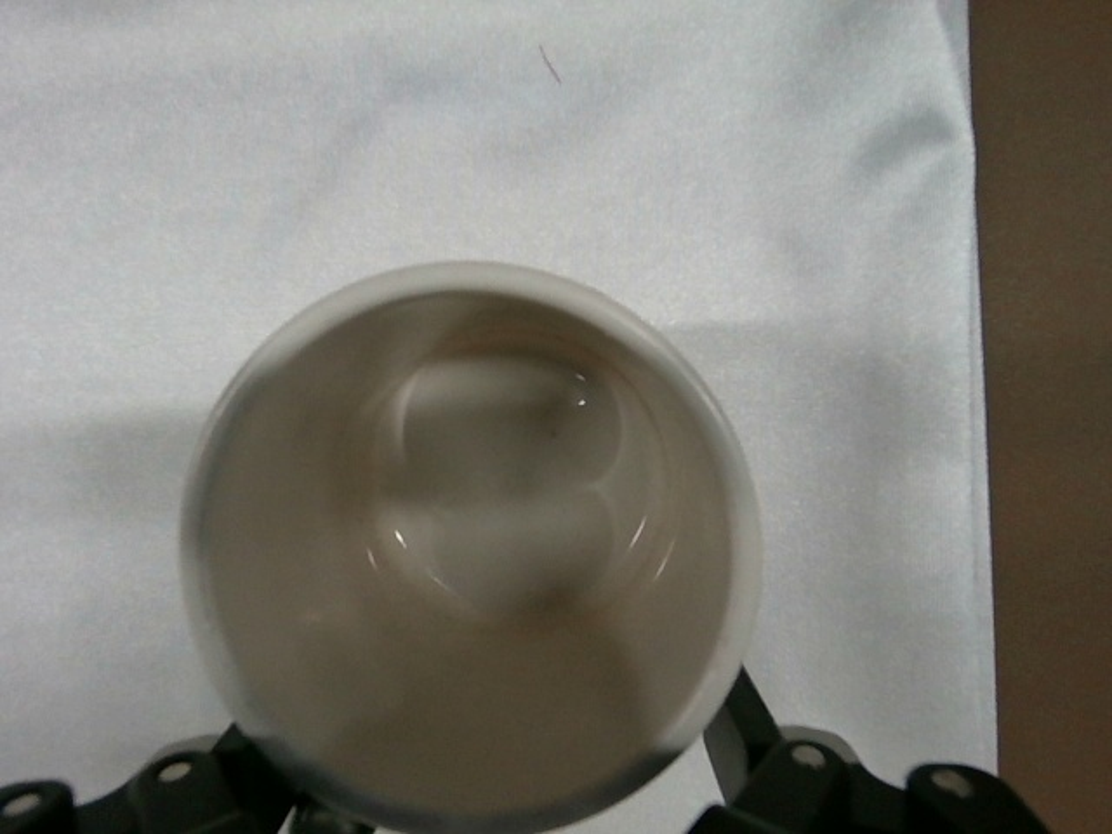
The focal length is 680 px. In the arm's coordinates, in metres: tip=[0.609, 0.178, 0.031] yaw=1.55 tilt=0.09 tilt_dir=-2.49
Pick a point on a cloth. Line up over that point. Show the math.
Cloth: pixel (751, 169)
Spot straight below the gripper: (515, 664)
Gap right in the picture ≈ 0.062 m
Gap up in the picture ≈ 0.125 m
Picture right, in the arm's axes = (cos(yaw), sin(yaw)) = (cos(1.55), sin(1.55)) = (0.021, 1.000)
Picture up, in the arm's axes = (-sin(yaw), cos(yaw)) = (-1.000, 0.021)
Move = gap right · picture right + gap up · picture up = 0.062 · (0.021, 1.000) + 0.125 · (-1.000, 0.021) = (-0.124, 0.065) m
Goal = tip + move = (0.609, 0.178) + (-0.124, 0.065) = (0.485, 0.243) m
Length of the move = √((-0.124)² + 0.065²) = 0.140 m
Already lined up (within 0.02 m)? 0.140 ≥ 0.02, so no
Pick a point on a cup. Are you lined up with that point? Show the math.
Cup: pixel (473, 537)
Spot straight below the gripper: (515, 664)
Gap right in the picture ≈ -0.014 m
Gap up in the picture ≈ 0.027 m
Picture right, in the arm's axes = (cos(yaw), sin(yaw)) = (cos(1.55), sin(1.55)) = (0.021, 1.000)
Picture up, in the arm's axes = (-sin(yaw), cos(yaw)) = (-1.000, 0.021)
Move = gap right · picture right + gap up · picture up = -0.014 · (0.021, 1.000) + 0.027 · (-1.000, 0.021) = (-0.027, -0.013) m
Goal = tip + move = (0.609, 0.178) + (-0.027, -0.013) = (0.582, 0.165) m
Length of the move = √((-0.027)² + (-0.013)²) = 0.030 m
Lined up (within 0.02 m)? 0.030 ≥ 0.02, so no
